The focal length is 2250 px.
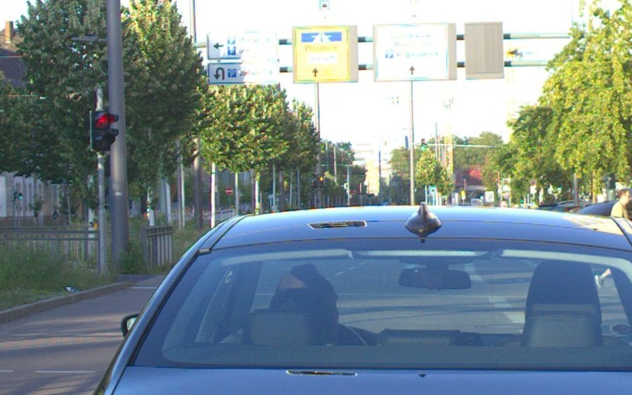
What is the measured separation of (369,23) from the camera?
74860 mm

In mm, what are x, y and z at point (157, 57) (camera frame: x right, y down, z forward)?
(-3752, -3297, 53340)

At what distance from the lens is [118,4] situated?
5199 cm

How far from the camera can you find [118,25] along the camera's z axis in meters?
51.6

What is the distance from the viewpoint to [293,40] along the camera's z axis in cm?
7534

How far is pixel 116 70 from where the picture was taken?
51.5 meters

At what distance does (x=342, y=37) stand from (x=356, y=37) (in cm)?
47

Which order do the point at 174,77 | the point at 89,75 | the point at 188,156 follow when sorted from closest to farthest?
the point at 89,75, the point at 174,77, the point at 188,156

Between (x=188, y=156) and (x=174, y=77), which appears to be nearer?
(x=174, y=77)

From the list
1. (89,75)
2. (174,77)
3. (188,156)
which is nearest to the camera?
(89,75)

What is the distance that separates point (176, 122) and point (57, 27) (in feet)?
35.8

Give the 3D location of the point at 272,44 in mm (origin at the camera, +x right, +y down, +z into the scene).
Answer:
(-1447, -5091, 75353)

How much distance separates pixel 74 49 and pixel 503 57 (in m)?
25.7

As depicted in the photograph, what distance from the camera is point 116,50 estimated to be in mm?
51532

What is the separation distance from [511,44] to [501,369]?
70089mm

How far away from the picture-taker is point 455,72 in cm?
7492

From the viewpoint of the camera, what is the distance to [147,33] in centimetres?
5316

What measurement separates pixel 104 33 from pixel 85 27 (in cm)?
52

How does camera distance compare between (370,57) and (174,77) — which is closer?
(174,77)

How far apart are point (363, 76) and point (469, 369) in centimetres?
7024

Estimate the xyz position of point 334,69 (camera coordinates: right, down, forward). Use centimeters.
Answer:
(62, -427, 7526)

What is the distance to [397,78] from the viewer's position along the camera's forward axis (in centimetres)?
7483
